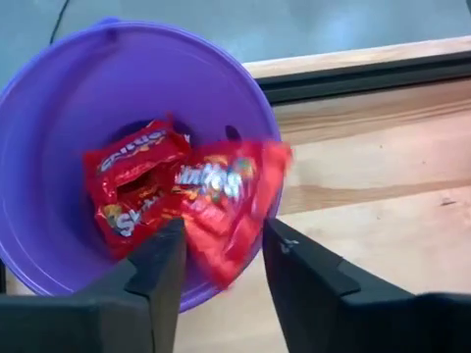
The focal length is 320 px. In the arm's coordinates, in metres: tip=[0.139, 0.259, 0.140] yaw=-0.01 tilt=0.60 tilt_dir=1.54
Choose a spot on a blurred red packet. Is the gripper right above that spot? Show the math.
Blurred red packet: at (228, 210)
Where the gripper would land: (220, 240)
Gap right in the image ≈ 0.005 m
Gap up in the image ≈ 0.015 m
Image right, in the arm's axes = (cos(yaw), sin(yaw)) = (cos(-0.01), sin(-0.01)) = (1.000, -0.010)
Image up, in the arm's axes = (-sin(yaw), cos(yaw)) = (0.010, 1.000)
Move = gap right · image right + gap up · image up = 0.005 · (1.000, -0.010) + 0.015 · (0.010, 1.000) = (0.005, 0.015) m
New position = tip + move = (0.139, 0.259) + (0.005, 0.015) = (0.144, 0.274) m
Length of the move = √(0.005² + 0.015²) = 0.016 m
Lined up (within 0.02 m)? 0.016 < 0.02, so yes
